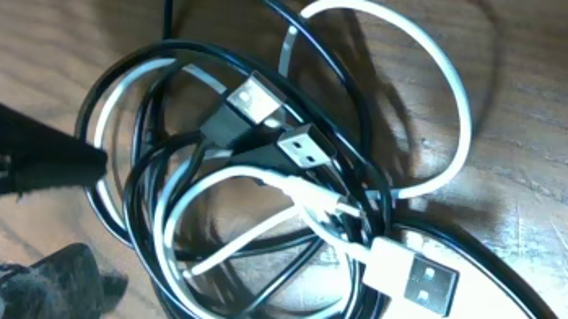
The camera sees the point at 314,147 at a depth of 154 millimeters.
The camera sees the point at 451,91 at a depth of 150 millimeters.
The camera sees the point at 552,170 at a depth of 137 millimeters.
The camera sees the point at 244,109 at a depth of 164 millimeters.
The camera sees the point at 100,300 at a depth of 104 millimeters.
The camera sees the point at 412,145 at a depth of 158 millimeters.
